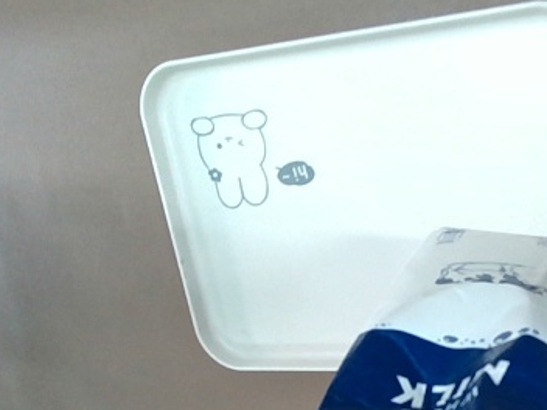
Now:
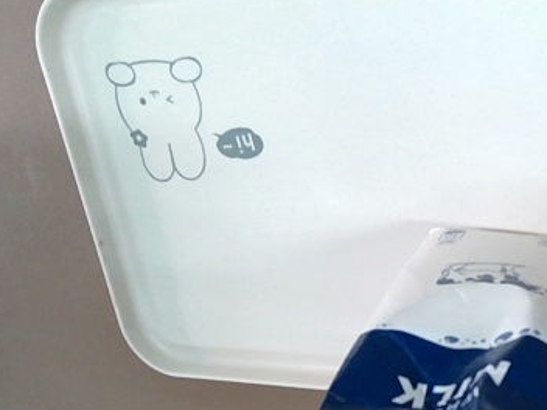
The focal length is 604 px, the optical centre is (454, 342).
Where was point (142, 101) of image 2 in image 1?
[218, 146]
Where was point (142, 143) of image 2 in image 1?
[217, 179]
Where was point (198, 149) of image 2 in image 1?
[262, 181]
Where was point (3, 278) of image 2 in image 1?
[97, 298]
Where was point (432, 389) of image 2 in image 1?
moved
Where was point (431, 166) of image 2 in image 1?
[447, 181]
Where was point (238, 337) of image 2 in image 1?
[293, 334]
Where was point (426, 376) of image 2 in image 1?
moved
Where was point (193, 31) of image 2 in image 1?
[260, 90]
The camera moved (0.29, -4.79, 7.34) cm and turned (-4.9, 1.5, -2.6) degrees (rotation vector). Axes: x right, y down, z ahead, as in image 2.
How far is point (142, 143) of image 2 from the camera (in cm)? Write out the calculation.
In image 1: (217, 179)
Lens distortion: small
Without the rotation = (217, 179) rotated by (4.9, -1.5, 2.6) degrees = (201, 109)
Shift in x = 201 − 142 = 59 px
Pixels from centre = 201 − 454 = -253 px
Depth = (focal length × move right − pixels from centre × move ahead) ÷ shift = (604 × 0.29 − (-253) × 7.34) ÷ 59 = (175.16 − (-1857.02)) ÷ 59 = 2032.18 ÷ 59 = 34.4 cm
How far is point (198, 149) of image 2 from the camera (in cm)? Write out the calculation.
In image 1: (262, 181)
Lens distortion: small
Without the rotation = (262, 181) rotated by (4.9, -1.5, 2.6) degrees = (248, 113)
Shift in x = 248 − 198 = 50 px
Pixels from centre = 248 − 454 = -206 px
Depth = (focal length × move right − pixels from centre × move ahead) ÷ shift = (604 × 0.29 − (-206) × 7.34) ÷ 50 = (175.16 − (-1512.04)) ÷ 50 = 1687.2 ÷ 50 = 33.7 cm
